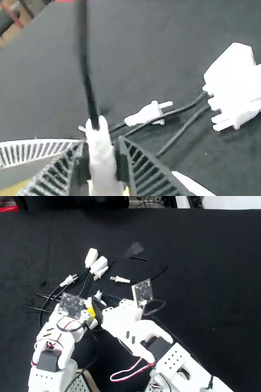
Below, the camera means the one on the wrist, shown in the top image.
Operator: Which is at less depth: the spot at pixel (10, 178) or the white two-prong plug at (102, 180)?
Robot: The white two-prong plug at (102, 180) is in front.
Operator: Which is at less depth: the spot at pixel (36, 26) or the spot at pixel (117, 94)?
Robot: The spot at pixel (117, 94) is in front.
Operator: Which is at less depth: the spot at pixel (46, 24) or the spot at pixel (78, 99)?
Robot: The spot at pixel (78, 99) is in front.
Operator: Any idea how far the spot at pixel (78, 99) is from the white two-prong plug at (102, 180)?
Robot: My estimate is 28.1 cm.
